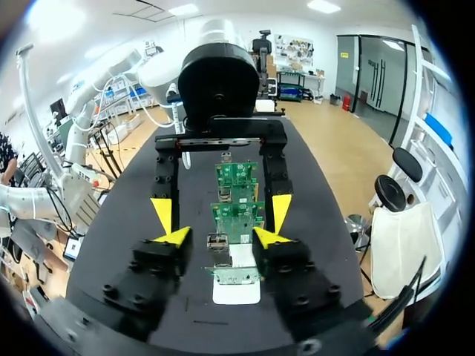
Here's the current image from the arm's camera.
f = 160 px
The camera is 29 cm above the table.
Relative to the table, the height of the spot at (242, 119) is 23 cm.
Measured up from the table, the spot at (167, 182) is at 20 cm.
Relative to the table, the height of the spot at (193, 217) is 0 cm.
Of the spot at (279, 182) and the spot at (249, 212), the spot at (249, 212) is lower.
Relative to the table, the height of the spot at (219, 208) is 14 cm.
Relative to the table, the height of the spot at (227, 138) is 22 cm.
